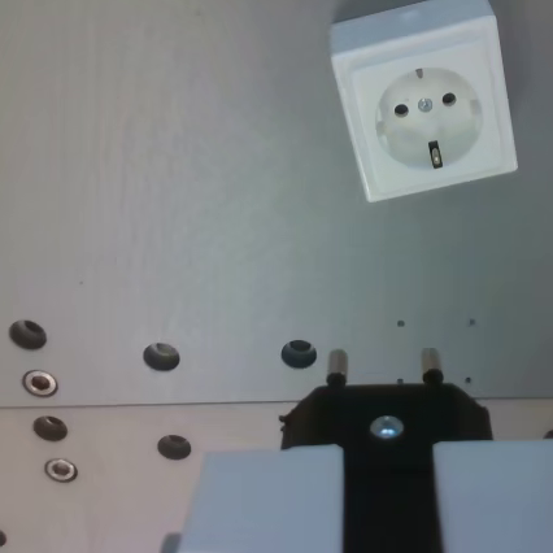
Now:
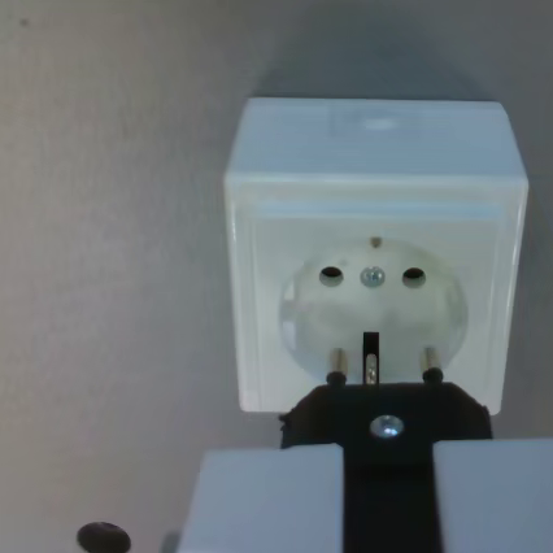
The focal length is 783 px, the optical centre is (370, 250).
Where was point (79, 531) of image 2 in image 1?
[284, 348]
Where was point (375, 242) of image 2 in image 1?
[419, 73]
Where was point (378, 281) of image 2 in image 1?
[429, 107]
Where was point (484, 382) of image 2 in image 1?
[500, 148]
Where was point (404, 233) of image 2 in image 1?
[433, 62]
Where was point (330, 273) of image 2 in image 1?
[401, 110]
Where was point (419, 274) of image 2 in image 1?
[452, 97]
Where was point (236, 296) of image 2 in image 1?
[351, 126]
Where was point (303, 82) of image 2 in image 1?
[359, 6]
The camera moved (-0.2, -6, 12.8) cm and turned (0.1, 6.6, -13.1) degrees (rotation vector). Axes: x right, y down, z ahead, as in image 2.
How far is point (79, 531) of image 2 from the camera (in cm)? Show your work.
Same point in image 1: (284, 348)
Lens distortion: small
With the camera's turn undone = (284, 348) rotated by (-0.1, -6.6, 13.1) degrees = (171, 319)
Shift in y = 319 - 531 = -212 px
Pixels from centre = 319 - 250 = 69 px
Depth = (focal length * move down - pixels from centre * move ahead) / shift = (783 * (-6) - 69 * 12.8) / (-212) = (-4698 - 883.2) / (-212) = -5581.2 / (-212) = 26.3 cm
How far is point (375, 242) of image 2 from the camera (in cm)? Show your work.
Same point in image 1: (419, 73)
Lens distortion: small
With the camera's turn undone = (419, 73) rotated by (-0.1, -6.6, 13.1) degrees = (368, 80)
Shift in y = 80 - 242 = -162 px
Pixels from centre = 80 - 250 = -170 px
Depth = (focal length * move down - pixels from centre * move ahead) / shift = (783 * (-6) - (-170) * 12.8) / (-162) = (-4698 - (-2176)) / (-162) = -2522 / (-162) = 15.6 cm
